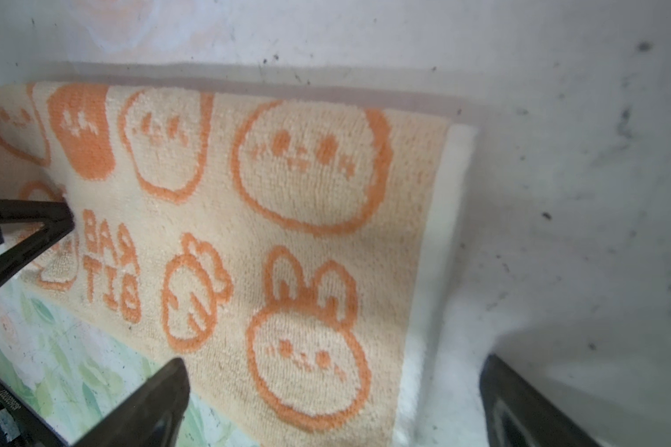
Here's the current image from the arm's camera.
[request] is it lined up with the towel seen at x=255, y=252 within 20 millimetres or not
Options: No | Yes
[reply] No
[request] From the fingertips, how far forward (along the gripper axis) is the towel?
Options: 20 millimetres | 12 millimetres | 33 millimetres
[reply] 33 millimetres
